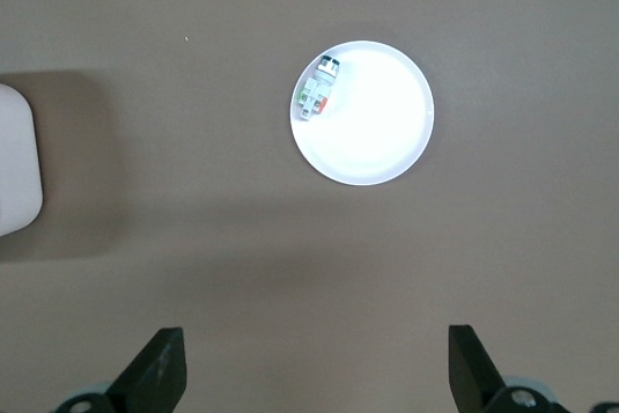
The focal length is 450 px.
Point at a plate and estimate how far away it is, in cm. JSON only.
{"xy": [370, 132], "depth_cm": 59.2}
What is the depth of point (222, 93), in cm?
59.5
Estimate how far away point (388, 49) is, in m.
0.573
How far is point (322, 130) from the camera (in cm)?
59.4
